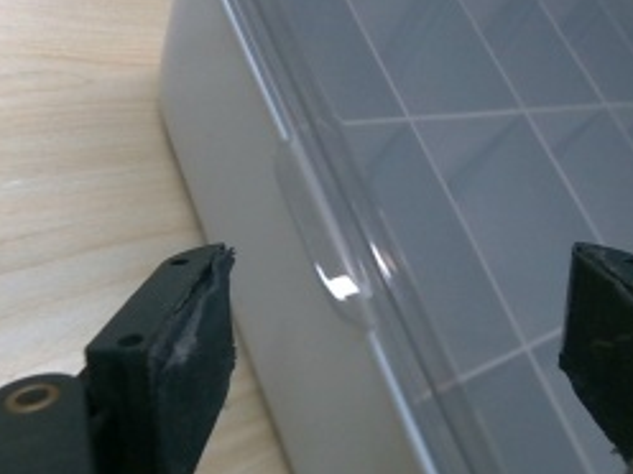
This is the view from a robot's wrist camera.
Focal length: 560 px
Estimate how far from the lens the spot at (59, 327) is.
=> 16.0 cm.
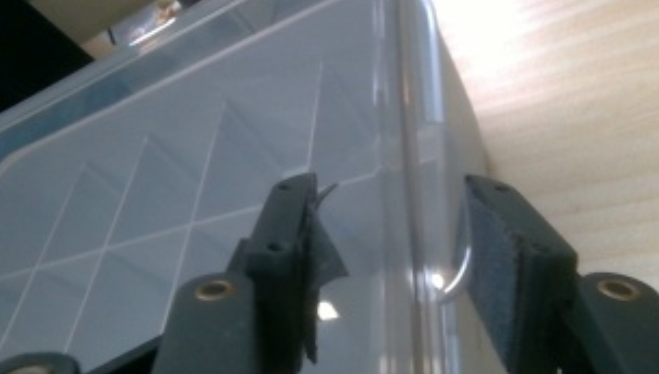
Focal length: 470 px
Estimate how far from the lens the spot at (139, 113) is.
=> 26.6 cm.
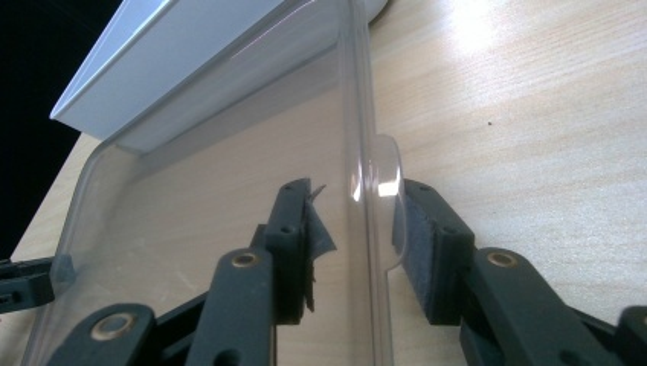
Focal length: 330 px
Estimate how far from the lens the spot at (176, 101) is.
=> 25.6 cm.
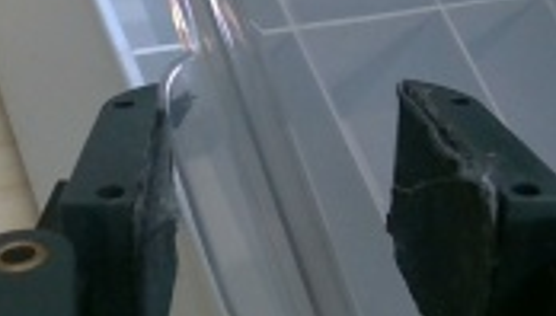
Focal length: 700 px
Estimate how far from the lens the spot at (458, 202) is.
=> 8.2 cm.
